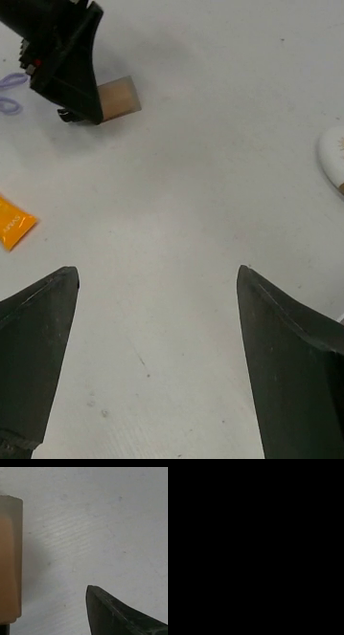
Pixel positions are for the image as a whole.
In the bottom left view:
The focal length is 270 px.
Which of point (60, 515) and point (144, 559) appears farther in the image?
point (144, 559)

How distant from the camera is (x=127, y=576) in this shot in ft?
0.691

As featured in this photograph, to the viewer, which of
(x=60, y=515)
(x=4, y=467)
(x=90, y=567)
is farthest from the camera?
(x=90, y=567)

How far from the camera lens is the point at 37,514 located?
166 mm

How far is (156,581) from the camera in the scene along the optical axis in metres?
0.225

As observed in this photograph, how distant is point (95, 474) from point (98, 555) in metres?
0.055

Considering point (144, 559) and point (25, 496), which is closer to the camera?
point (25, 496)

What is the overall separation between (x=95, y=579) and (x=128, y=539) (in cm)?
3.7

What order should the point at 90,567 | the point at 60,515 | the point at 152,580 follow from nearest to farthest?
the point at 60,515 → the point at 90,567 → the point at 152,580

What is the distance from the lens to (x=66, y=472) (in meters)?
0.169

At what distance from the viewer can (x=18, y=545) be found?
138 mm

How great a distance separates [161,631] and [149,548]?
0.427 feet

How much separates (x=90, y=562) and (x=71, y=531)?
27 millimetres

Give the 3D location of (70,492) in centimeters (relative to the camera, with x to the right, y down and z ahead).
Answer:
(-0.9, -3.7, 17.3)

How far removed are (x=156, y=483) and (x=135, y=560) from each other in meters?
0.056

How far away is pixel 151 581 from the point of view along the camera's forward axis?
0.729 ft

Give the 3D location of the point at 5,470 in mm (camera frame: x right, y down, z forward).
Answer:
(-45, -46, 151)

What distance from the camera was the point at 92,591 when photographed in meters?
0.139

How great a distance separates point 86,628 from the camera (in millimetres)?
206

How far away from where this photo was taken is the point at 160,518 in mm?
211

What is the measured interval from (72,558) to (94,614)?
0.198ft

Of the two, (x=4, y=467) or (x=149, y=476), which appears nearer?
(x=4, y=467)

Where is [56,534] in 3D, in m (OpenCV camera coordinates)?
(-0.018, -0.011, 0.175)
